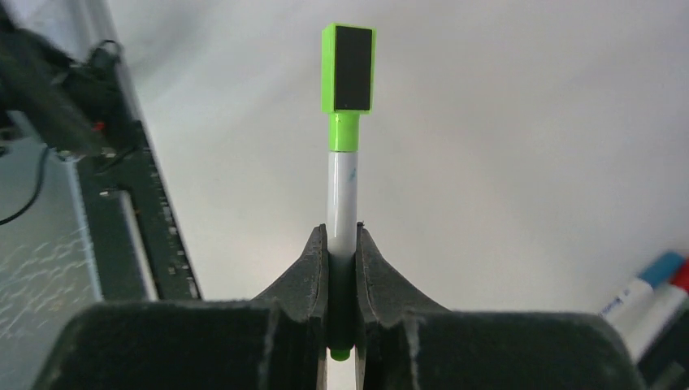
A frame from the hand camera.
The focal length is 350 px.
1. Please compute the straight-line distance between the spot at pixel (574, 137) and the green-capped pen at pixel (343, 183). I need it in centimeters. A rough figure will do. Reply in plain English.
Straight line: 27cm.
2. Please compute the straight-line distance between the spot at pixel (322, 119) and the spot at pixel (640, 81). I need it in centimeters. A rough figure will do. Reply in plain English.
Straight line: 28cm.
3. Please compute the straight-line distance between the spot at pixel (522, 254) and the spot at pixel (149, 294). I need it in centimeters. A rough figure will do. Reply in plain English.
Straight line: 38cm.
4. Please compute the straight-line distance between the spot at pixel (438, 344) and the spot at pixel (285, 105). I need it in centimeters. A rough figure will do. Reply in plain English.
Straight line: 39cm.
5. Quick one: depth of the green-capped pen at pixel (343, 183) (centimeters)? A rough figure will do. Reply in plain English.
Depth: 10cm.
